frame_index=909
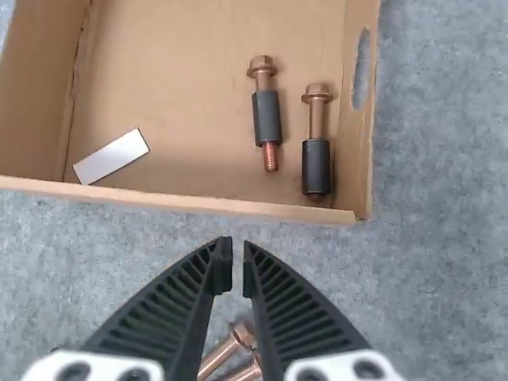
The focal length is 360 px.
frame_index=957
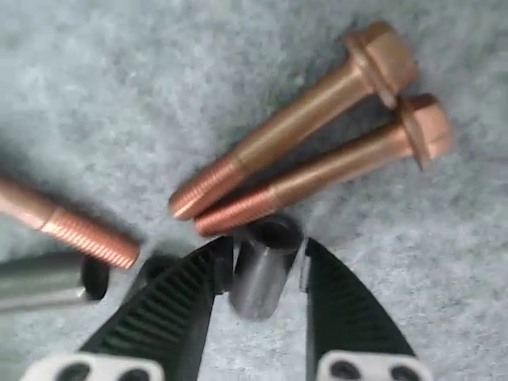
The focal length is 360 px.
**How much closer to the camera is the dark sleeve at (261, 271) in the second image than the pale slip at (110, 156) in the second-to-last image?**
0.131 metres

